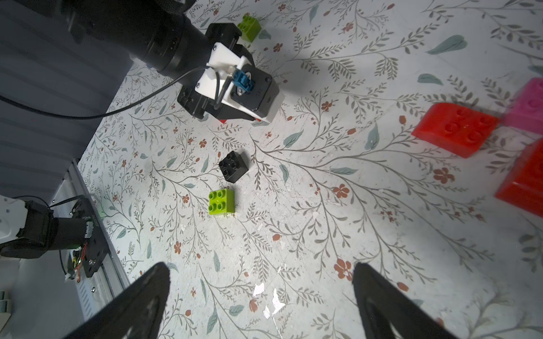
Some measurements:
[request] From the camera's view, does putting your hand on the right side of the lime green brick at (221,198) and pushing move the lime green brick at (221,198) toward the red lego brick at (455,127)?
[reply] no
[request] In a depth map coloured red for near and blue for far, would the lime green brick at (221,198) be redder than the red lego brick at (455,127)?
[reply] no
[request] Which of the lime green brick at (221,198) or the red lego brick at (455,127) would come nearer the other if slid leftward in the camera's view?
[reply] the red lego brick
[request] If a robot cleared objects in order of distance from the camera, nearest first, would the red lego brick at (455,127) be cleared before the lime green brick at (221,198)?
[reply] yes
